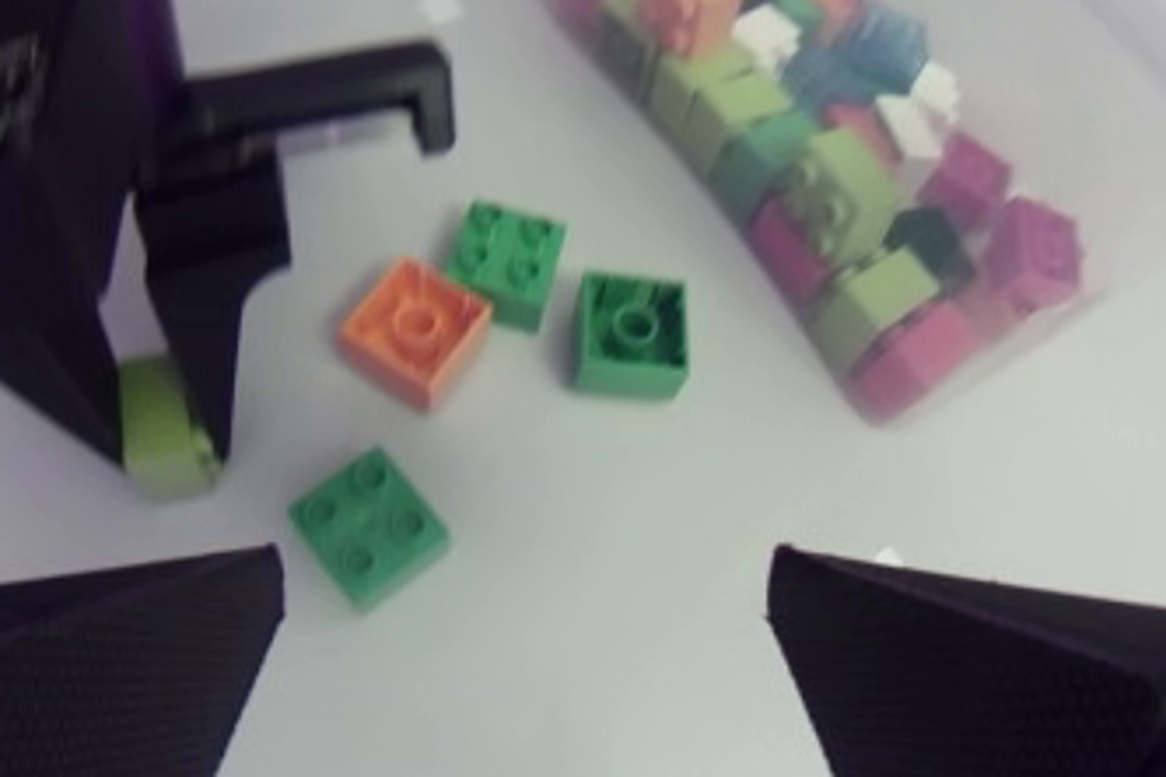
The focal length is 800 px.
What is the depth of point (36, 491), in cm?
20.8
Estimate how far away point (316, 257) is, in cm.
25.6
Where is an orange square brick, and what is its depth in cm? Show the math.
Position in the image: (411, 327)
Endpoints: (375, 379), (448, 281)
Span in the image = √((448 - 375)² + (379 - 281)²) = 122 px
Real span ≈ 3.6 cm
Depth = focal length × real span / span in the image = 800 × 3.6 / 122 = 23.6 cm
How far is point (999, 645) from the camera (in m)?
0.060
